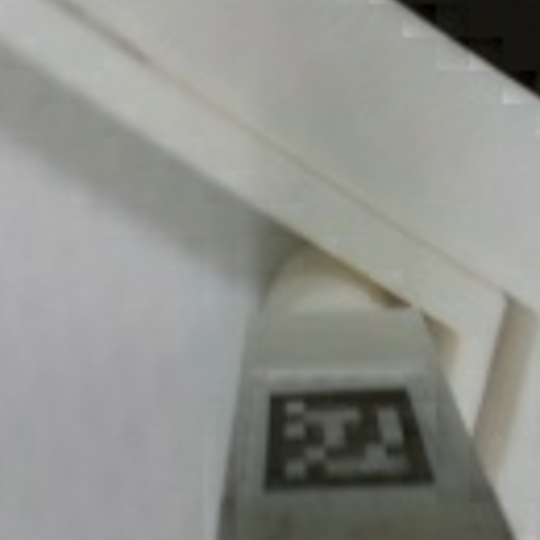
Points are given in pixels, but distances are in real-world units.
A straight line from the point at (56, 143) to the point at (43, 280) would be 17 mm long.
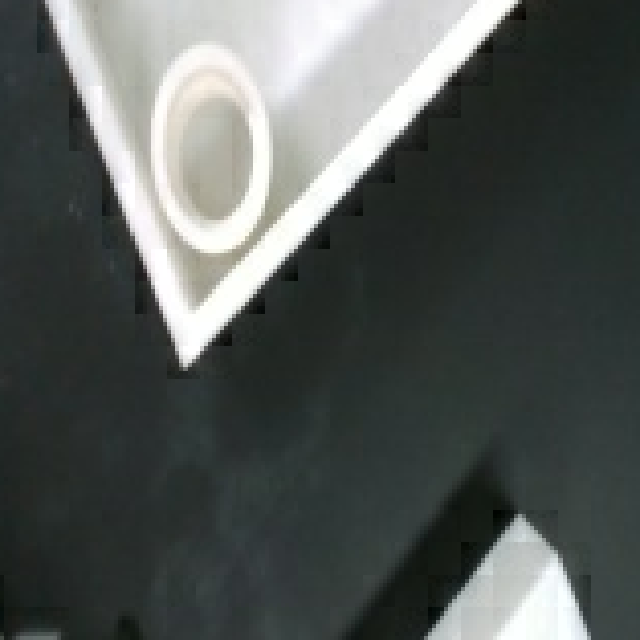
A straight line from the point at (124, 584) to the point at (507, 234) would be 144 mm long.
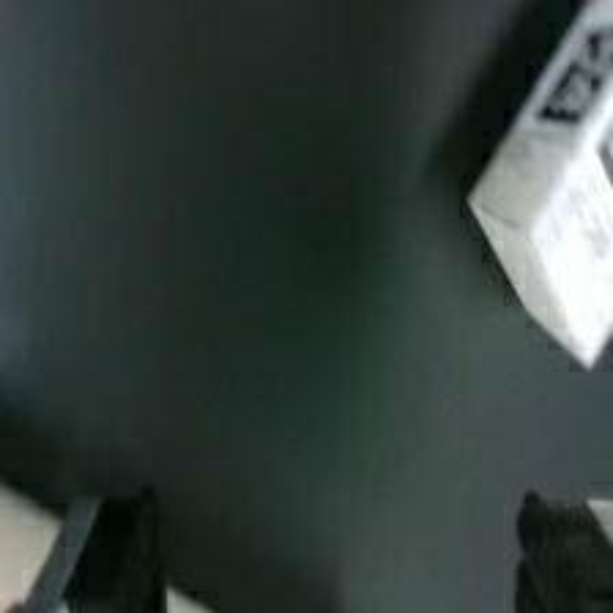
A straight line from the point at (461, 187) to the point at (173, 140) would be 87 mm long.
